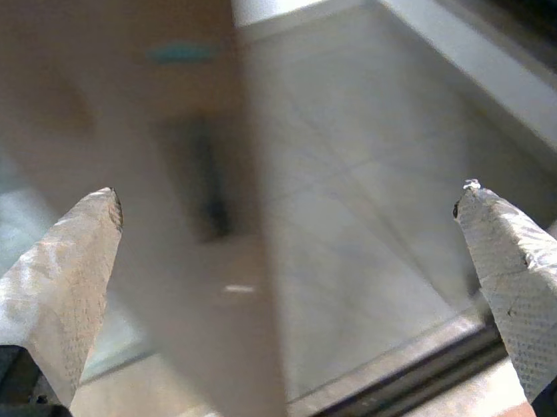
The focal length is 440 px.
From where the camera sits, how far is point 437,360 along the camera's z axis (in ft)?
3.933

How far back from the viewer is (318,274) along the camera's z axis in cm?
138.6

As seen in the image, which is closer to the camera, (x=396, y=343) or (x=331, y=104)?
(x=396, y=343)

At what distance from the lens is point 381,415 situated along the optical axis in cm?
111.5

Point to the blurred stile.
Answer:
(199, 298)

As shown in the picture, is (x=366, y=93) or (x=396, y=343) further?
(x=366, y=93)

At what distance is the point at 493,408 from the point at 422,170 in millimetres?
813

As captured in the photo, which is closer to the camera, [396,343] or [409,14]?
[396,343]

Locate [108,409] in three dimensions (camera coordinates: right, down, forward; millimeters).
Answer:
(-480, 567, 1174)

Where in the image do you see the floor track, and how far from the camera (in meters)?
[425,372], 1.181 meters

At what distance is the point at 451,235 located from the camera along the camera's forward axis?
145.3cm

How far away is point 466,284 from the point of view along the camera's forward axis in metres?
1.361

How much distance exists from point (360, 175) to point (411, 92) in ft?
1.574

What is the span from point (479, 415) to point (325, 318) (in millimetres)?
460

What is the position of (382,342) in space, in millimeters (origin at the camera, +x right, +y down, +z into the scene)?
(300, 390, 1265)

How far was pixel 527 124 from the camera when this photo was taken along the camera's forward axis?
5.211ft

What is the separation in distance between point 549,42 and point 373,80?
0.611 meters

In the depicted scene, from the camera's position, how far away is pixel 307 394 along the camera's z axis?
1.186 meters

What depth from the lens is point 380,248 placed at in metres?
1.432
